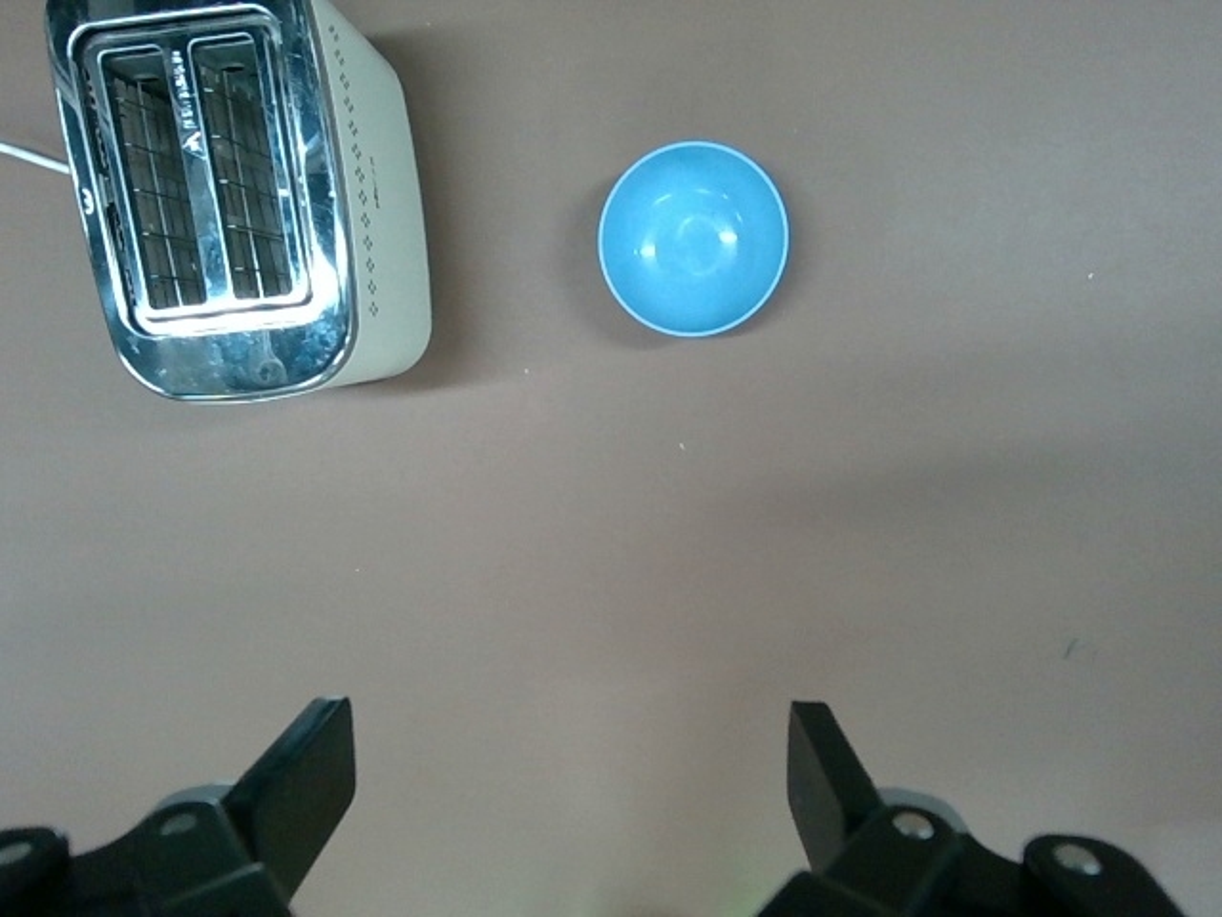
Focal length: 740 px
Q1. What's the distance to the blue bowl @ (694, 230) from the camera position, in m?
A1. About 0.556 m from the camera.

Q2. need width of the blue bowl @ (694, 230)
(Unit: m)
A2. Around 0.137 m across.

